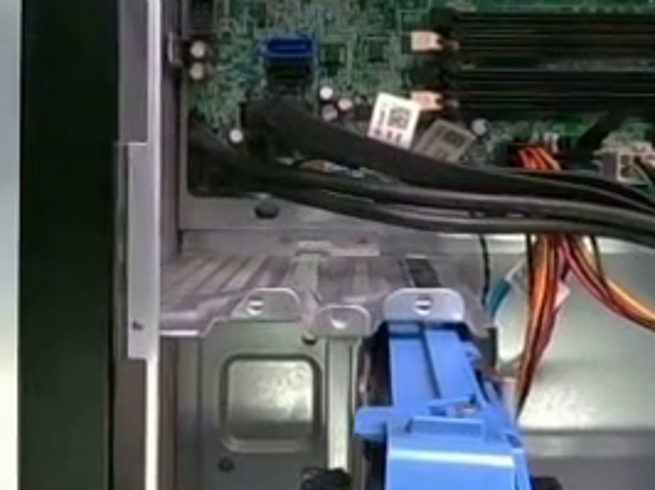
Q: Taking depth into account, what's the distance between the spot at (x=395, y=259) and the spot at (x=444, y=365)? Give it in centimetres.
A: 15.7 cm
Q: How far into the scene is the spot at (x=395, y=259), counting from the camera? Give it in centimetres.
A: 33.2 cm
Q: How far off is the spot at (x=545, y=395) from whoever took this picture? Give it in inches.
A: 14.8 in
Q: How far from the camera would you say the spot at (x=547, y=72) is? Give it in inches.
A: 13.4 in
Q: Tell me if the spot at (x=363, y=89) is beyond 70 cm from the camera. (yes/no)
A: no
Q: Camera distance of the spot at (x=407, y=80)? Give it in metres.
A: 0.348 m
